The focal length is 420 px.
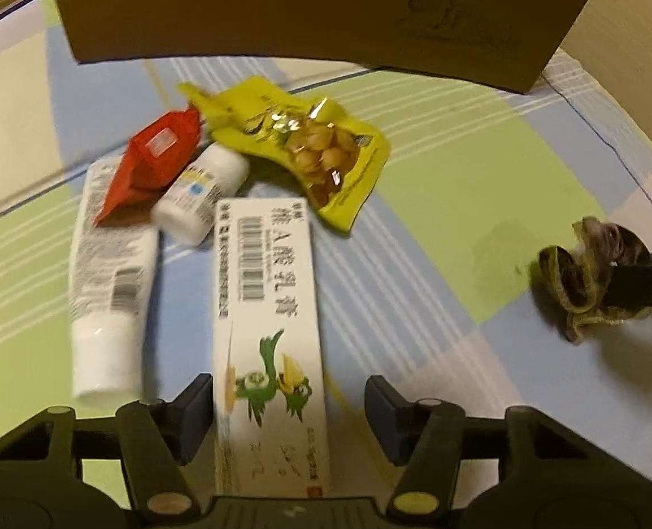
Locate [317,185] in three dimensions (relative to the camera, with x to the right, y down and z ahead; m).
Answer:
(-0.004, -0.038, 0.200)

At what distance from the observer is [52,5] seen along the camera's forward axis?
264mm

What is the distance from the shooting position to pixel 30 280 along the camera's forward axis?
0.169m

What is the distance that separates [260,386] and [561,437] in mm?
100

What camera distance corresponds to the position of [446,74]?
27.7 centimetres

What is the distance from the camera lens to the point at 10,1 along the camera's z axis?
0.246m

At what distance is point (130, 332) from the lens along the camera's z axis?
0.147 meters

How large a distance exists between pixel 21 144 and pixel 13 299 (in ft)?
0.339

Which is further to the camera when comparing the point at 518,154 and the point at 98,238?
the point at 518,154

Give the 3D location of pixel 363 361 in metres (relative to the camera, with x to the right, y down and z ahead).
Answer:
(0.017, 0.042, 0.179)

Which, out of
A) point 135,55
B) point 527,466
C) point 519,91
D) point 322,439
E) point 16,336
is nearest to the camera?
point 527,466

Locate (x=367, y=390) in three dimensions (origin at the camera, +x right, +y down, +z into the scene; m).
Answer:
(0.015, 0.044, 0.142)

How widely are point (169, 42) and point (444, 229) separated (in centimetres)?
20.7

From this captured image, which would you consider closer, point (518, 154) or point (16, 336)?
point (16, 336)

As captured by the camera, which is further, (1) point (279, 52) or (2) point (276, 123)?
(1) point (279, 52)

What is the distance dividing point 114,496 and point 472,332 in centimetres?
17.5

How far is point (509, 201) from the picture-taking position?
23.6 cm

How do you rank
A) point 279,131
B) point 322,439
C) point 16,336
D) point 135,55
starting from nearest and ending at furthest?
point 322,439, point 16,336, point 279,131, point 135,55

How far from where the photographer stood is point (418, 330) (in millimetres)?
189

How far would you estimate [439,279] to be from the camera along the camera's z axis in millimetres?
203

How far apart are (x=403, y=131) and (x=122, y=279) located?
0.593ft

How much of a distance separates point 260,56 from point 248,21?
3.1 cm

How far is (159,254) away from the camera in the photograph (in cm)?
18.6
